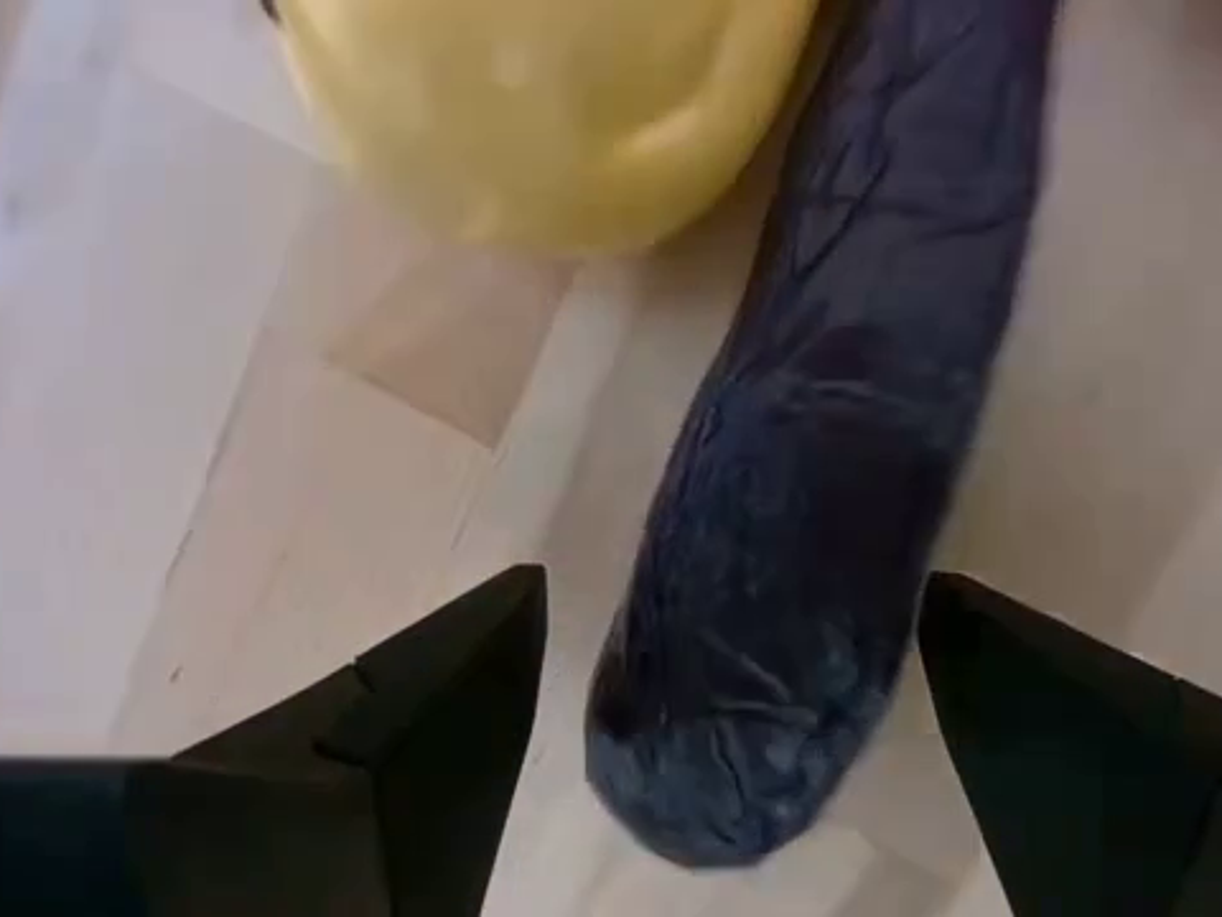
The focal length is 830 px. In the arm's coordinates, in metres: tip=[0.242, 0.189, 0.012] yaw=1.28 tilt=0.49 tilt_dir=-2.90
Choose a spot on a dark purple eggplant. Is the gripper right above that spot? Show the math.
Dark purple eggplant: at (821, 485)
Where the gripper would land: (738, 611)
Gap right in the picture ≈ 0.012 m
Gap up in the picture ≈ 0.016 m
Picture right, in the arm's axes = (cos(yaw), sin(yaw)) = (cos(1.28), sin(1.28)) = (0.287, 0.958)
Picture up, in the arm's axes = (-sin(yaw), cos(yaw)) = (-0.958, 0.287)
Move = gap right × picture right + gap up × picture up = 0.012 × (0.287, 0.958) + 0.016 × (-0.958, 0.287) = (-0.012, 0.016) m
New position = tip + move = (0.242, 0.189) + (-0.012, 0.016) = (0.230, 0.205) m
Distance to move = √((-0.012)² + 0.016²) = 0.02000 m
Lined up (within 0.02 m)? 0.02000 ≥ 0.02, so no
